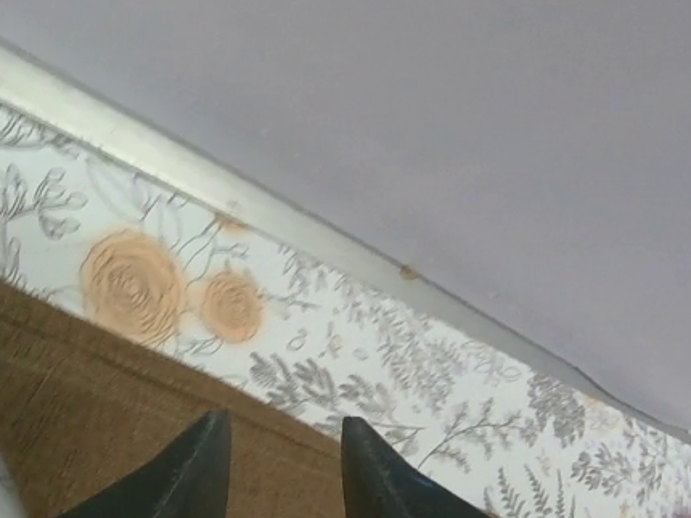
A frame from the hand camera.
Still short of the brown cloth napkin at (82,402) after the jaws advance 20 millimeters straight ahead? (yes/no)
yes
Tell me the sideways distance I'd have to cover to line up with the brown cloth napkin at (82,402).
left 63 millimeters
